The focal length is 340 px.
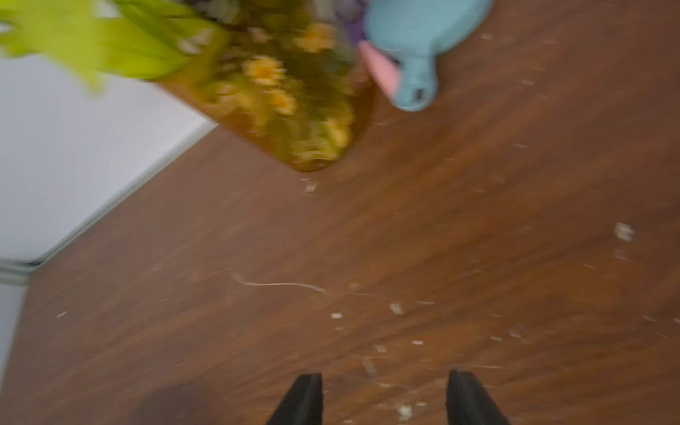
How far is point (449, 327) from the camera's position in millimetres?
256

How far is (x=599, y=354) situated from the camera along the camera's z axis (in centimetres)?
20.1

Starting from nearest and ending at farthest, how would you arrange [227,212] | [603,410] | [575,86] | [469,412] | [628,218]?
[469,412] < [603,410] < [628,218] < [575,86] < [227,212]

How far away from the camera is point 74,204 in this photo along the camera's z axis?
603 mm

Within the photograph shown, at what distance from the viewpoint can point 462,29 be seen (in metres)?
0.316

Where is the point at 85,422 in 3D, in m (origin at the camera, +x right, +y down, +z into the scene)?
(-0.328, 0.253, 0.476)

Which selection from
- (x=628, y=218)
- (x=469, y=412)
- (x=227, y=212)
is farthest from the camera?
(x=227, y=212)

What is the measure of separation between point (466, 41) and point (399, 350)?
0.937 feet

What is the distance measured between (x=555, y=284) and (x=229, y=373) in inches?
12.32

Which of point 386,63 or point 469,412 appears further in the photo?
point 386,63

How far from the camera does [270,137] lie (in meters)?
0.335

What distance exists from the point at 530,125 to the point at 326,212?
20.7 centimetres

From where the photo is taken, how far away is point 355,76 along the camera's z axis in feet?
1.141

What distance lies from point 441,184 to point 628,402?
0.605 feet

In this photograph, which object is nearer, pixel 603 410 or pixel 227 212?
pixel 603 410

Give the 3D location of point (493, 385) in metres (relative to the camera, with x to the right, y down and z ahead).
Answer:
(0.105, 0.109, 0.228)

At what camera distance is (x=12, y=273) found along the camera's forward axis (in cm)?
73.9

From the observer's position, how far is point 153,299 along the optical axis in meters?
0.487

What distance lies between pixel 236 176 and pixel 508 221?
1.166ft

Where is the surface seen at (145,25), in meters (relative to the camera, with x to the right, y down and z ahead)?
(-0.126, -0.114, 0.226)

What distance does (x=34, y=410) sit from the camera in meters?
0.561

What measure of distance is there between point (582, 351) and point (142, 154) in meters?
0.593

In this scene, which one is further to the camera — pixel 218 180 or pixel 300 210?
pixel 218 180
